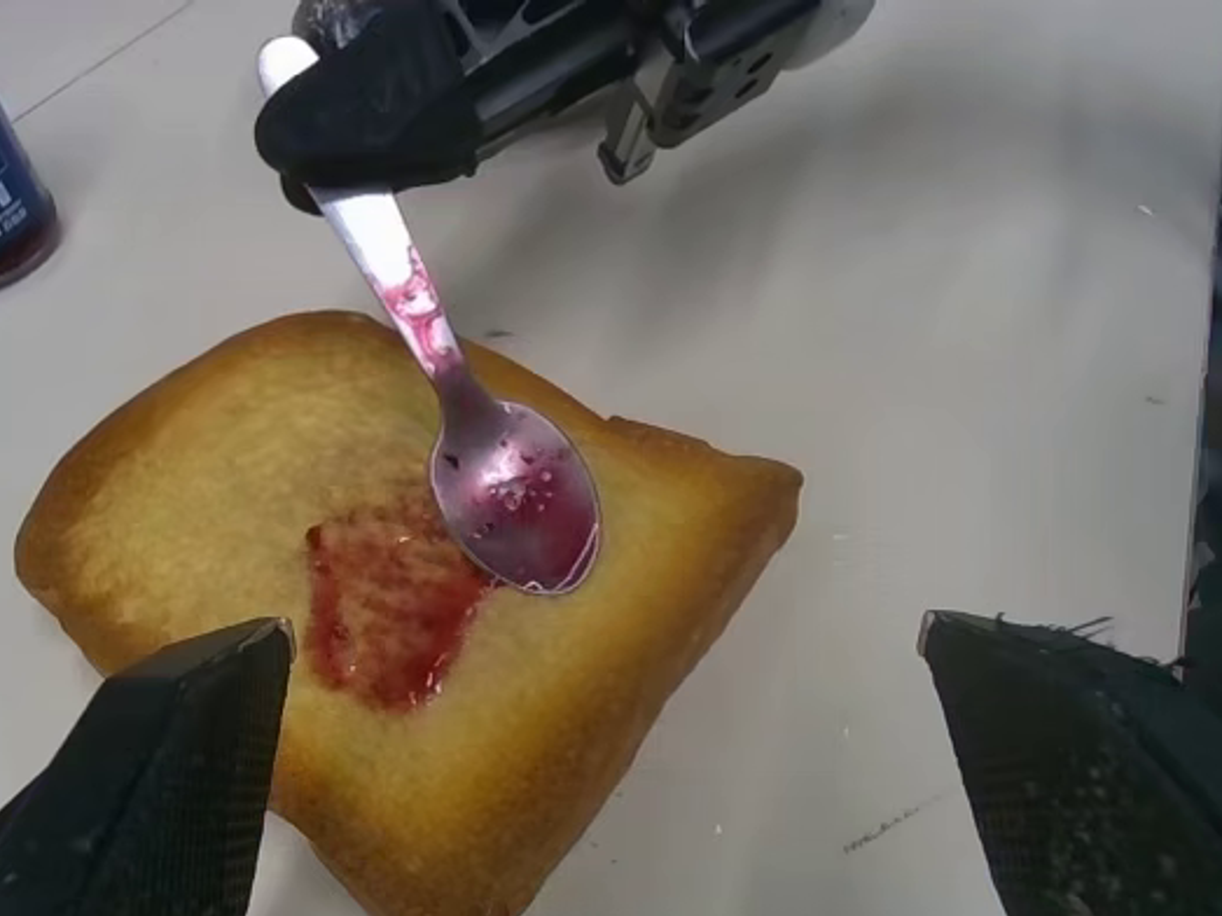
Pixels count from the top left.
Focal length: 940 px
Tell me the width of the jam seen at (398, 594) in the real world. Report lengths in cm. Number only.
3.4

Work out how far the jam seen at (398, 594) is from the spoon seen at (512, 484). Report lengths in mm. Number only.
29

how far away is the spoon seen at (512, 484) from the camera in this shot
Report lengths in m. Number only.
0.168

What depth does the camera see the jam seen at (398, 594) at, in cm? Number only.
16.9

